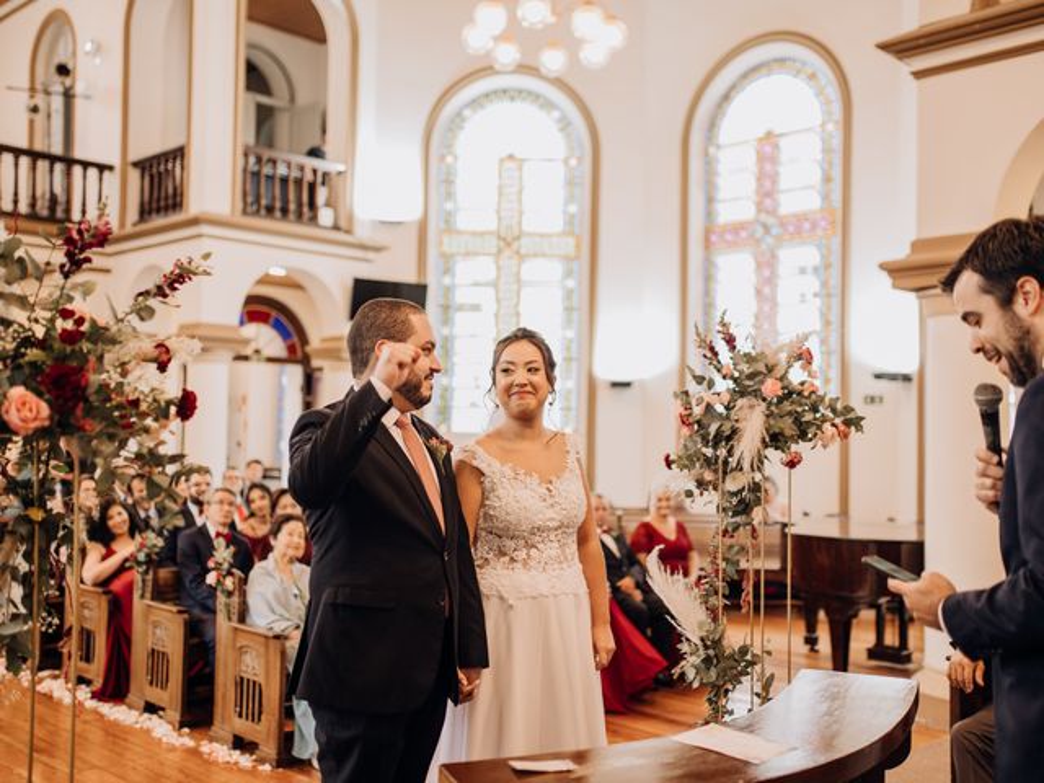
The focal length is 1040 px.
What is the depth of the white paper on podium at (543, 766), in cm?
212.3
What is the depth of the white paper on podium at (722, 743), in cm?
233.8
